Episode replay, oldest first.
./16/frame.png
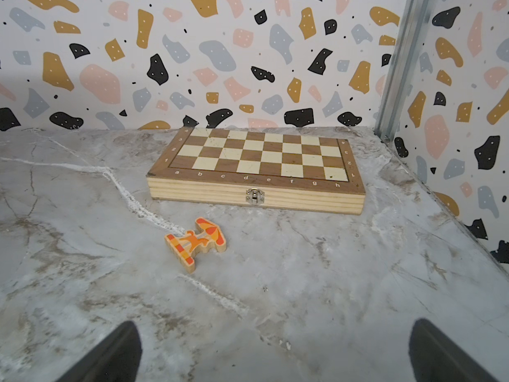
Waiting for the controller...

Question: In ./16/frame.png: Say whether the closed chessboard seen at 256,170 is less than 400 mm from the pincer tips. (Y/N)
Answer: Y

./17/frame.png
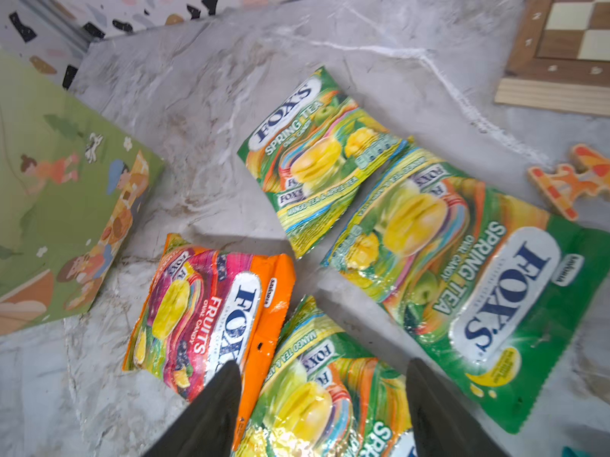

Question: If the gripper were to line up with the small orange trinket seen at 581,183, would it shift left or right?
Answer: Right

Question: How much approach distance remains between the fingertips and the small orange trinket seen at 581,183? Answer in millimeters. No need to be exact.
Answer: About 114 mm

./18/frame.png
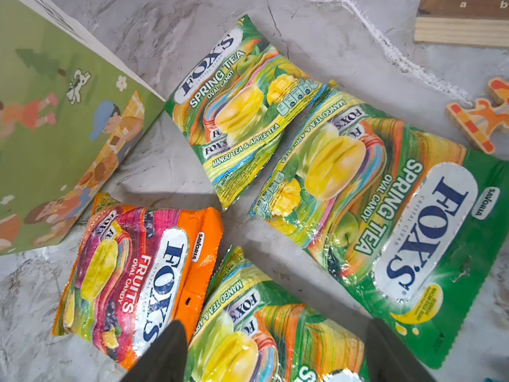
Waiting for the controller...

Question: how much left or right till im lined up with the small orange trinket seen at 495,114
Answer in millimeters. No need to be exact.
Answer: Right by 161 mm

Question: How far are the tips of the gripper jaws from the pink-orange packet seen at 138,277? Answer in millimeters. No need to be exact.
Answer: About 190 mm

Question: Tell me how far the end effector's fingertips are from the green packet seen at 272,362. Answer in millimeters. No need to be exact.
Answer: About 109 mm

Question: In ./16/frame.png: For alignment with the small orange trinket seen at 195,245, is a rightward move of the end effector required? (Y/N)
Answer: N

